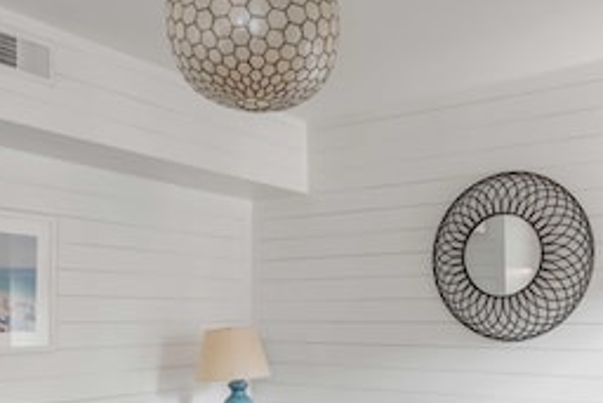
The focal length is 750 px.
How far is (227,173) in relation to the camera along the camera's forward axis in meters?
4.34

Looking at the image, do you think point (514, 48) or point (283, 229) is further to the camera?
point (283, 229)

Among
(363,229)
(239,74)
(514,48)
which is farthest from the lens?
(363,229)

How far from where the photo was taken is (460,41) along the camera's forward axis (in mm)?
3654

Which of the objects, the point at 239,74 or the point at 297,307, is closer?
the point at 239,74

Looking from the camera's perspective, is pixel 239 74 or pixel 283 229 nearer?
pixel 239 74

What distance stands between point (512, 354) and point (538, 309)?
29 cm

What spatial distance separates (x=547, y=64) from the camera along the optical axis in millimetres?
3888

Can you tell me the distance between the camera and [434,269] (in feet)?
13.9

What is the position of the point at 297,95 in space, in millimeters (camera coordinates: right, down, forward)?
(-3, -298, 2258)

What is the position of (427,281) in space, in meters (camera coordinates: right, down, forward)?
(0.74, 0.47, 4.29)

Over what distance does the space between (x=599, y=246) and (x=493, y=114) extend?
0.96 metres

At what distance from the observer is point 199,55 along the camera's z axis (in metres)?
2.10

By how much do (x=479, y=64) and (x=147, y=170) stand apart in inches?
73.3

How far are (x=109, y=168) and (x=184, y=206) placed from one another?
624 mm

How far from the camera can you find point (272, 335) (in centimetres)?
492

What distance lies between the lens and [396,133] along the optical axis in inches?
179

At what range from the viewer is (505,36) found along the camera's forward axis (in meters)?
3.57

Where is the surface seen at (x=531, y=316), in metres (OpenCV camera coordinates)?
(1.22, 0.61, 3.83)

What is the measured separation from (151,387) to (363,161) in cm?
186

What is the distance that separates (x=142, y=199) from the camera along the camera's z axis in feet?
14.4

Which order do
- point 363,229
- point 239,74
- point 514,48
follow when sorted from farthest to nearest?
point 363,229, point 514,48, point 239,74

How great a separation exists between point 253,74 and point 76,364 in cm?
239
